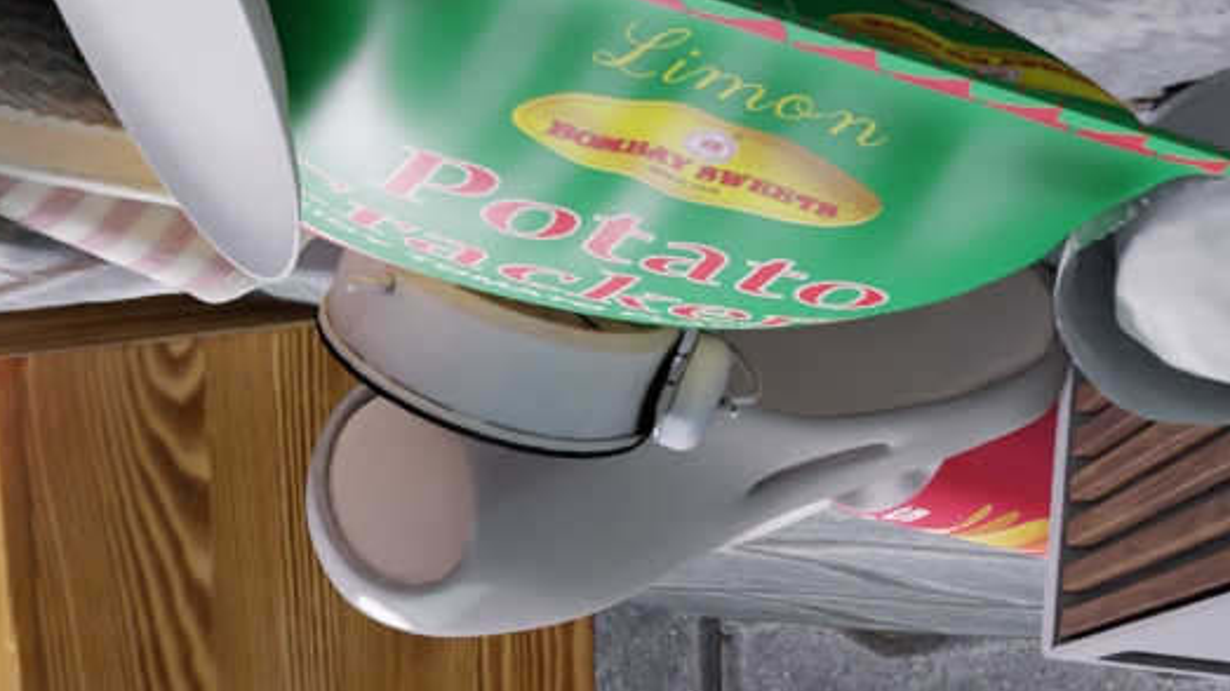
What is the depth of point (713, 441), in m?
0.633
